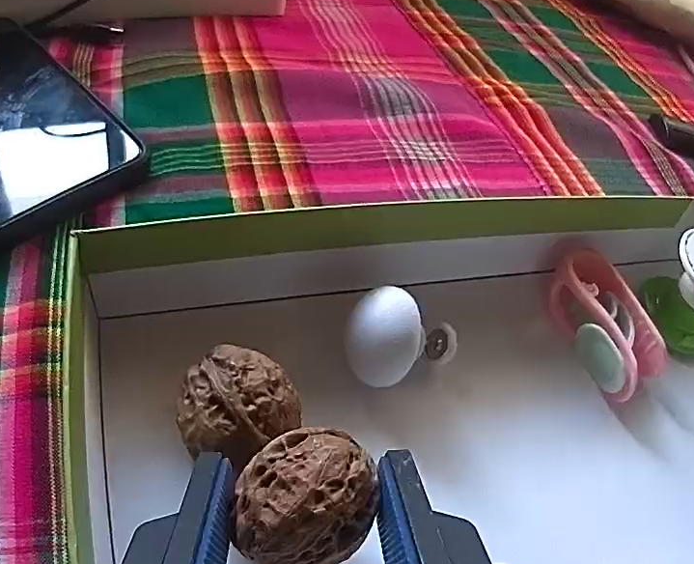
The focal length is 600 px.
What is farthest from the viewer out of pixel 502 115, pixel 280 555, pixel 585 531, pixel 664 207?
pixel 502 115

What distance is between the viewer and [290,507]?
9.8 cm

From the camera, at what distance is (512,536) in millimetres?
136

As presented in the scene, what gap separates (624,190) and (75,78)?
9.43 inches

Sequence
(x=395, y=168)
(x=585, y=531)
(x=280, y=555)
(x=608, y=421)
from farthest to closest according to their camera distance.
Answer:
(x=395, y=168)
(x=608, y=421)
(x=585, y=531)
(x=280, y=555)

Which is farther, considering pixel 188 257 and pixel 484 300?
pixel 484 300

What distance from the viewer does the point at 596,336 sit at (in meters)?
0.166

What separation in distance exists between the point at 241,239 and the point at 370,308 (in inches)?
1.43

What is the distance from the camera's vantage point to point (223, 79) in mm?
240

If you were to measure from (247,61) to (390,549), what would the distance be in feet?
0.724

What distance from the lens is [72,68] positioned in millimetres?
240

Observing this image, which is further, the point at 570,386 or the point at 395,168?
the point at 395,168

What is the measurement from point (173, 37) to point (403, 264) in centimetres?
17.7

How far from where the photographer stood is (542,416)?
0.160 m

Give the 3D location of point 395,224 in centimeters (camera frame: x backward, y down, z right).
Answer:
(-15.9, -1.5, 1.3)

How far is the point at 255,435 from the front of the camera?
0.406 feet

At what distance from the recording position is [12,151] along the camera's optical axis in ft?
0.604

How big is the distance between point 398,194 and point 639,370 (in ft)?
0.337

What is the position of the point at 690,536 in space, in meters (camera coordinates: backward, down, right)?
(-0.142, 0.072, 0.103)

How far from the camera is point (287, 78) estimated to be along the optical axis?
244mm

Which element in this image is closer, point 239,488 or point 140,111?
point 239,488

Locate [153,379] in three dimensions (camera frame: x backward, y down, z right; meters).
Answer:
(-0.147, 0.025, -0.050)

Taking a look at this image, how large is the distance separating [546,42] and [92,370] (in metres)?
0.329
